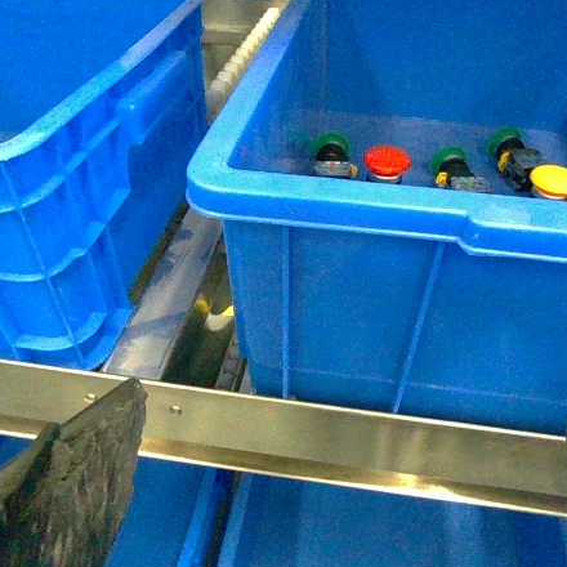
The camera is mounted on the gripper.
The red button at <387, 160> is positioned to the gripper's right.
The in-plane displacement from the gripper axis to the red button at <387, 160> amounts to 6.1 cm to the right and 5.6 cm down.
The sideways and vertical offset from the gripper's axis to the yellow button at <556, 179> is 21.0 cm to the right and 7.0 cm down.
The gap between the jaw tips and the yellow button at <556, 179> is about 42.3 cm.
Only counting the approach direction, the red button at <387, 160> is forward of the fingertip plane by 36.9 cm.
